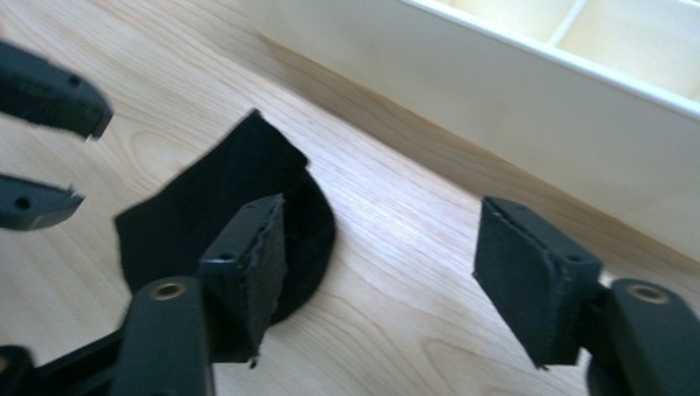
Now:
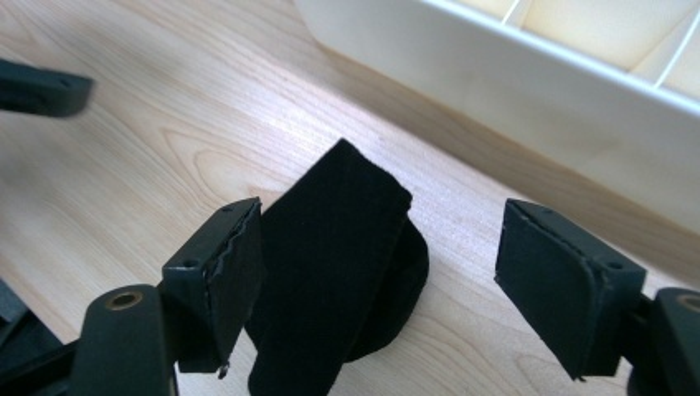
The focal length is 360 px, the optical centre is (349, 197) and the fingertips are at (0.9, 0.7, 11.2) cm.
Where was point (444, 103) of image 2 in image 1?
[371, 88]
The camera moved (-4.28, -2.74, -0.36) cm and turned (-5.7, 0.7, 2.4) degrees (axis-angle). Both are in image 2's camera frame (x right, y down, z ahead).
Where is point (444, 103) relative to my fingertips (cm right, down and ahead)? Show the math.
Match in image 1: (371, 88)
Lens distortion: small
Corrected for the turn = (371, 88) rotated by (5.7, -0.7, -2.4) degrees = (362, 47)
Parallax in x = 362 − 444 = -82 px
Pixels from centre = 362 − 349 = 13 px
Depth = (focal length × move right − pixels from centre × move ahead) / parallax = (360 × (-4.28) − 13 × (-0.36)) / (-82) = (-1540.8 − (-4.68)) / (-82) = -1536.12 / (-82) = 18.7 cm
Right of the camera = (x − centre x) × depth / focal length = (444 − 349) × 18.7 / 360 = 4.9 cm
Down from the camera = (y − centre y) × depth / focal length = (103 − 197) × 18.7 / 360 = -4.9 cm
From the fingertips = (right, down, depth) − fingertips = (4.9, -4.9, 18.7) − (0.9, 0.7, 11.2) = (4.0, -5.6, 7.5) cm
Between the fingers? no
